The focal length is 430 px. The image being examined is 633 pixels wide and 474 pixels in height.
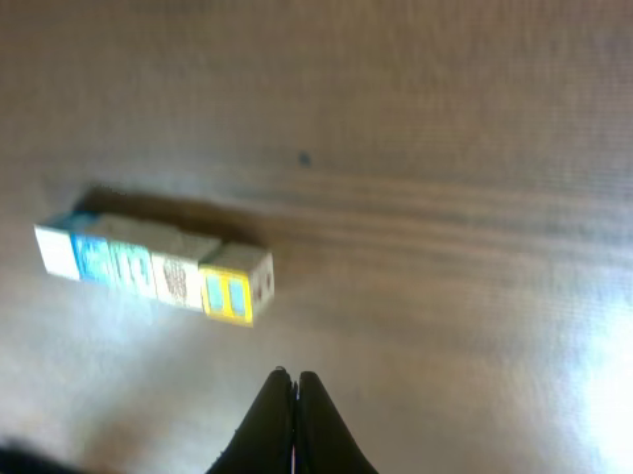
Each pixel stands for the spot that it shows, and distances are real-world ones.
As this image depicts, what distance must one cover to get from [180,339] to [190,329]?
15 mm

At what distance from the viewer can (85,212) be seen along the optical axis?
0.275 meters

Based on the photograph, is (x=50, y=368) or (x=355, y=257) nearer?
(x=355, y=257)

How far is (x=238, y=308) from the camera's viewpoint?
225 mm

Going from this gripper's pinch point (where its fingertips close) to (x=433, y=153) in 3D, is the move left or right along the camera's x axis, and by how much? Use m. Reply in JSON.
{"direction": "right", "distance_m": 0.057}

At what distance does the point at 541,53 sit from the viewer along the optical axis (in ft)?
0.539

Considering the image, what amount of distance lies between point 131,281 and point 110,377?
0.153m

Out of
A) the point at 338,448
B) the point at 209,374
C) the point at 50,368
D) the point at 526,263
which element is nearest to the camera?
the point at 338,448

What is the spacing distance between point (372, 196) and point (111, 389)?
0.946 ft

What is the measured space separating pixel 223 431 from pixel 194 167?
209 mm

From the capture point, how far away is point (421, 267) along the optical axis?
8.51 inches

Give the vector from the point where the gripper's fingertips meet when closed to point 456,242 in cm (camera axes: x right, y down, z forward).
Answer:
(7.1, -3.2, 11.0)

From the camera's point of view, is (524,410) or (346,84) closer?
(346,84)

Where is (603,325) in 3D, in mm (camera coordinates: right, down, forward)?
(129, 40, 200)

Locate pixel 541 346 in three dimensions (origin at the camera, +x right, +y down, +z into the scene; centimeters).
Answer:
(10.9, 5.3, 21.3)

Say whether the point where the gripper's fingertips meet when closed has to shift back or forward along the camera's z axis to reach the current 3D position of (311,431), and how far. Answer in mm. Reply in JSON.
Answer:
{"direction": "back", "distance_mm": 29}

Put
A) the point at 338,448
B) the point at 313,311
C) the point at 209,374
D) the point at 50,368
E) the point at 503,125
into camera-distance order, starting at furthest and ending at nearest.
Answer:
the point at 50,368 > the point at 209,374 > the point at 313,311 > the point at 503,125 > the point at 338,448

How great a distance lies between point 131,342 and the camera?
0.318m

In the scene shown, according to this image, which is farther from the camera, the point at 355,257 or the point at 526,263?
the point at 355,257

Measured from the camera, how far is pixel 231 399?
30.6 centimetres

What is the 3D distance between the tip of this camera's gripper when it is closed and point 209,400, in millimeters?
250

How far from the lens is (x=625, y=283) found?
18.9cm

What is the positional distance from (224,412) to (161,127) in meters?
0.211

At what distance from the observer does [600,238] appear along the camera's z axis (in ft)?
0.607

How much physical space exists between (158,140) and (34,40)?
9.3cm

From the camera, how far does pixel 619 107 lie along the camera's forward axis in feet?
0.538

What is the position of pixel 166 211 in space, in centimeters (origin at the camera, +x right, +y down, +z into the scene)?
(-9.0, -1.5, 25.3)
